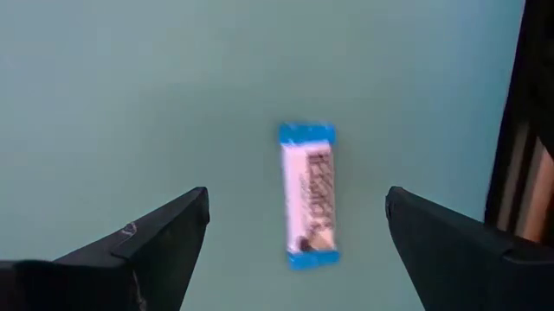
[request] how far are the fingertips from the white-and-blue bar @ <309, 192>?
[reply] 73 millimeters.
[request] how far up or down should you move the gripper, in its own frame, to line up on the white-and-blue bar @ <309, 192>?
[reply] 30 millimeters down.
